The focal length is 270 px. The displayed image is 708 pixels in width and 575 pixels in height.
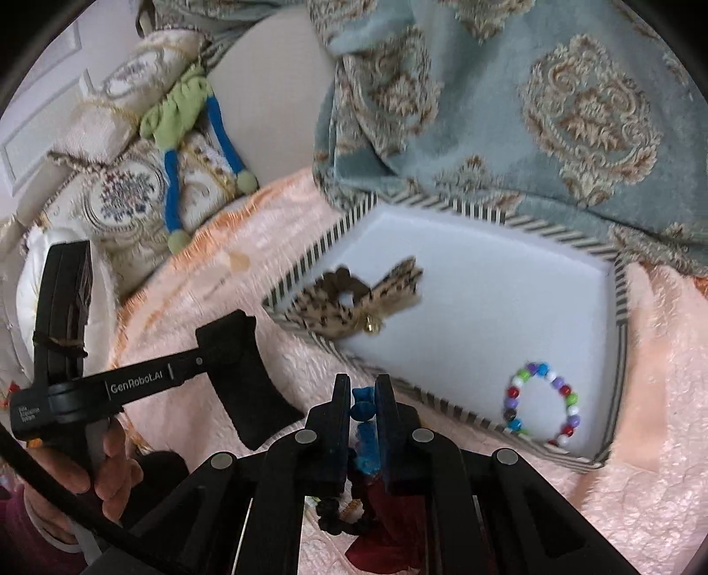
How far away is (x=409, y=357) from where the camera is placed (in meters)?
0.225

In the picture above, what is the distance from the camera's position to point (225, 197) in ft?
2.245

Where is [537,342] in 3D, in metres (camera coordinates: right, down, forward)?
(0.155, 0.024, 0.196)

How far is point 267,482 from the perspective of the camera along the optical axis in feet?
0.187

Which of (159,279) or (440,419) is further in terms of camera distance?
(159,279)

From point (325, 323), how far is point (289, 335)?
0.215 ft

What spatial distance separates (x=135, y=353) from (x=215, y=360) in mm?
263

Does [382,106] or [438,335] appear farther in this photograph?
[382,106]

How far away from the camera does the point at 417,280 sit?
27.7 centimetres

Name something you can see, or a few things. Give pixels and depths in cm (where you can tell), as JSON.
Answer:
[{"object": "blue bead bracelet", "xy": [363, 408]}, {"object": "dark red bow", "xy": [380, 544], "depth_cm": 12.0}, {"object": "striped tray", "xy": [620, 283]}]

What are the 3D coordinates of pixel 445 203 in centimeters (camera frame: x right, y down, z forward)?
(11.0, -13.6, 30.3)

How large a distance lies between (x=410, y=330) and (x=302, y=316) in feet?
0.315

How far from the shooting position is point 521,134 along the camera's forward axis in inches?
10.03

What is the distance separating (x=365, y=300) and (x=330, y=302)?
0.126 feet

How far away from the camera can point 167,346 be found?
301mm

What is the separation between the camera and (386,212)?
14.49 inches

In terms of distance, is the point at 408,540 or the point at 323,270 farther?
the point at 323,270

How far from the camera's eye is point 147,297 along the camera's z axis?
0.464 meters
